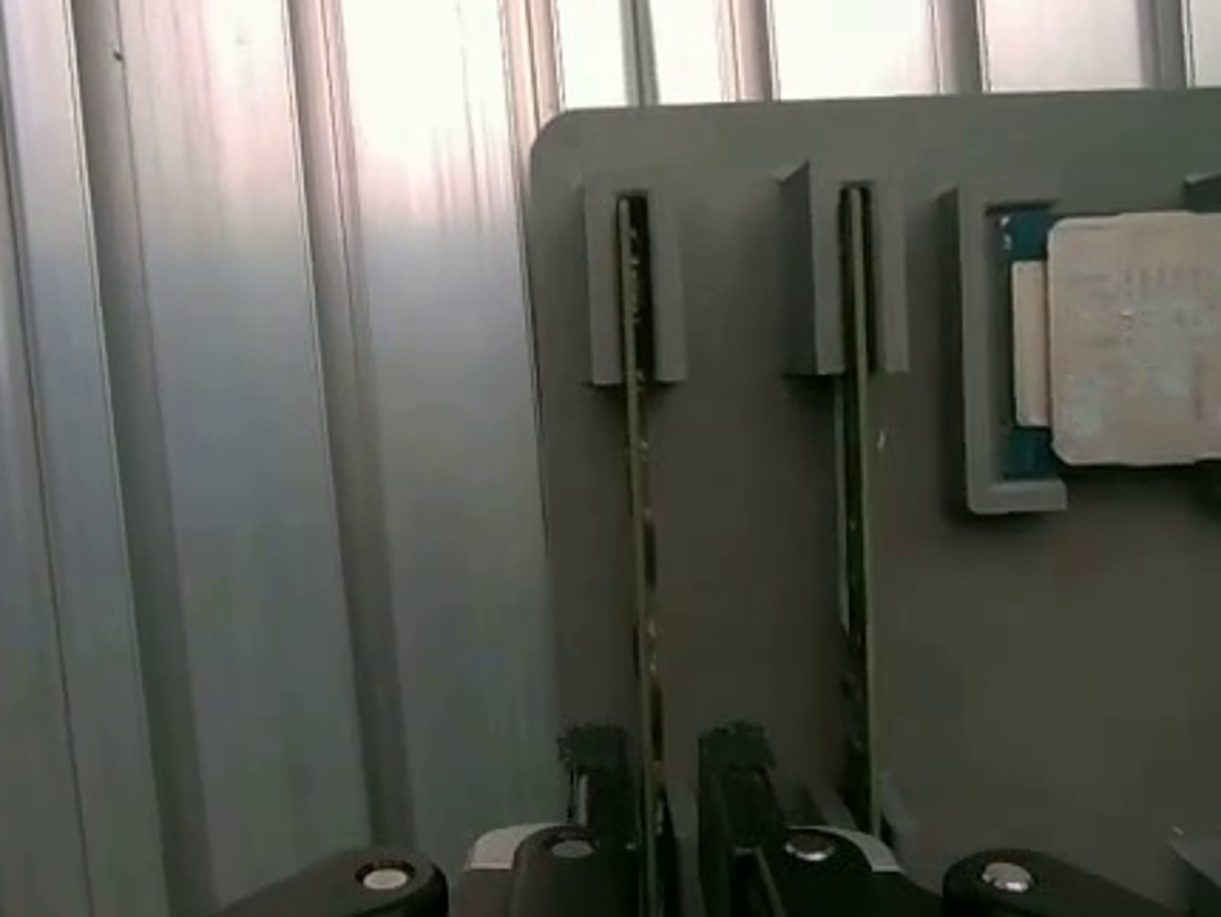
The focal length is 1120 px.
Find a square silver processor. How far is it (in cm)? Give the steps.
Pixel: (1162, 299)
Endpoints: (1167, 214), (1167, 464)
Size in the image = 464 - 214 = 250 px
Physical size ≈ 4.3 cm
Depth = focal length · physical size / size in the image = 1120 · 4.3 / 250 = 19.3 cm
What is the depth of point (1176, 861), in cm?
20.9
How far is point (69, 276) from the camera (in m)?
0.207
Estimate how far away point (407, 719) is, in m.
0.210
